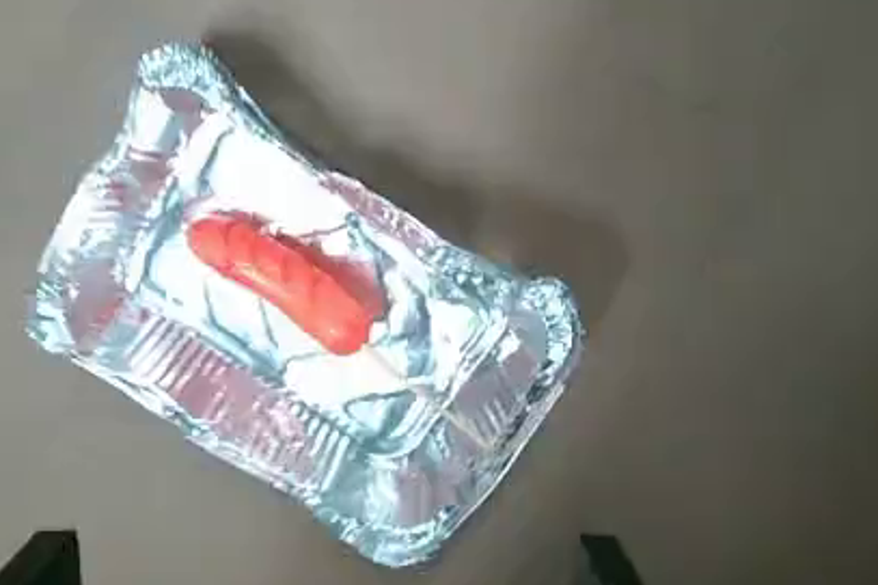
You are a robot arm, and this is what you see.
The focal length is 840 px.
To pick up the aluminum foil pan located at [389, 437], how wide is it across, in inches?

It's about 6 inches across.

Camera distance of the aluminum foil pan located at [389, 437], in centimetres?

The aluminum foil pan located at [389, 437] sits about 41 centimetres away.

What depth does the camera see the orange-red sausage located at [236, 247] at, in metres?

The camera is 0.39 metres from the orange-red sausage located at [236, 247].

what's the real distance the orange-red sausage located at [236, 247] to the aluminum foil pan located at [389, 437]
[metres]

The distance is about 0.12 metres.

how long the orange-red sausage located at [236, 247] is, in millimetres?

Roughly 96 millimetres.

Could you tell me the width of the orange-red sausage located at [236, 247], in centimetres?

Around 3 centimetres, I'd say.

